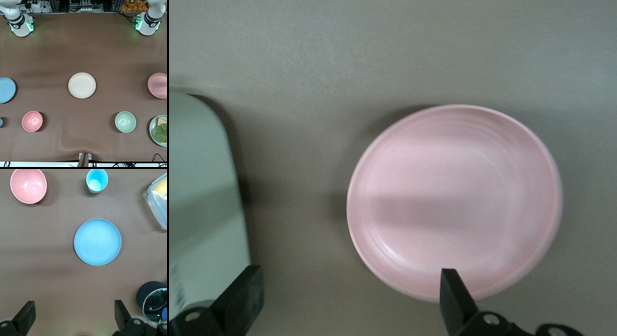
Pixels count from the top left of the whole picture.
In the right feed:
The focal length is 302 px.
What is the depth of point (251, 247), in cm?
32.5
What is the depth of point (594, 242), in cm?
31.2
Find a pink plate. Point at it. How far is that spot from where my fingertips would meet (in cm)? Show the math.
Where the fingertips would meet: pixel (352, 284), depth ≈ 16.4 cm
Pink plate: pixel (454, 201), depth ≈ 30.4 cm
Ahead = object depth − fingertip depth = 30.4 − 16.4 = 14.0 cm
Right of the fingertips ≈ 9.4 cm
Down from the fingertips ≈ -3.1 cm
Distance = √(ahead² + right² + down²) = √(14.0² + 9.4² + (-3.1)²) = 17.1 cm
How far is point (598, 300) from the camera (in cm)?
33.0
